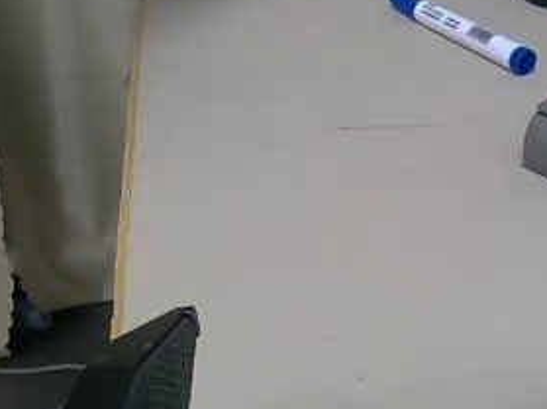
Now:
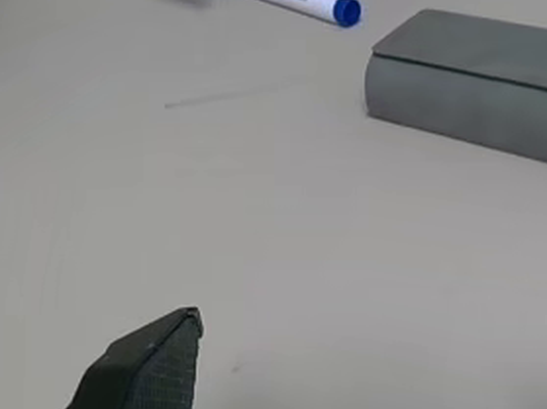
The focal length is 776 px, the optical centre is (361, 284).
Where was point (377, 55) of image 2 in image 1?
[541, 113]
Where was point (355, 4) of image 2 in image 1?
[531, 56]
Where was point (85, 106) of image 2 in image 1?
[271, 117]
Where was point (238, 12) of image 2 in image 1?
[424, 45]
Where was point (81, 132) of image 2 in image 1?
[264, 140]
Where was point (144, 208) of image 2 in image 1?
[306, 219]
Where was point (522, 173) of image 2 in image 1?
out of view
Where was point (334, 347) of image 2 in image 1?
[449, 376]
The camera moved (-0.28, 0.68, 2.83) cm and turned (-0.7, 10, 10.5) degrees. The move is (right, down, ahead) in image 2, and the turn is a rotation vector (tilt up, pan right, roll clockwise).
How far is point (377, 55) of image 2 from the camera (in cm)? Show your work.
Match in image 1: (541, 113)
Lens distortion: small
With the camera's turn undone = (541, 113) rotated by (0.7, -10, -10.5) degrees = (369, 90)
Parallax in y = 90 - 55 = 35 px
Pixels from centre = 90 - 284 = -194 px
Depth = (focal length * move down - pixels from centre * move ahead) / parallax = (776 * 0.68 - (-194) * 2.83) / 35 = (527.68 - (-549.02)) / 35 = 1076.7 / 35 = 30.8 cm
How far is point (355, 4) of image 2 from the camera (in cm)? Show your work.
Match in image 1: (531, 56)
Lens distortion: small
With the camera's turn undone = (531, 56) rotated by (0.7, -10, -10.5) degrees = (350, 35)
Parallax in y = 35 - 4 = 31 px
Pixels from centre = 35 - 284 = -249 px
Depth = (focal length * move down - pixels from centre * move ahead) / parallax = (776 * 0.68 - (-249) * 2.83) / 31 = (527.68 - (-704.67)) / 31 = 1232.35 / 31 = 39.8 cm
